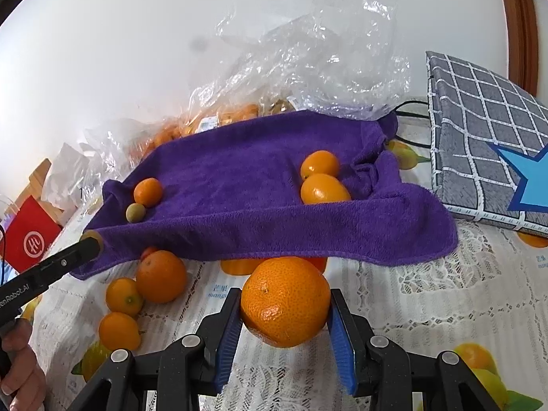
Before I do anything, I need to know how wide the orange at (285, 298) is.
39 millimeters
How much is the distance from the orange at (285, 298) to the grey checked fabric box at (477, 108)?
320 millimeters
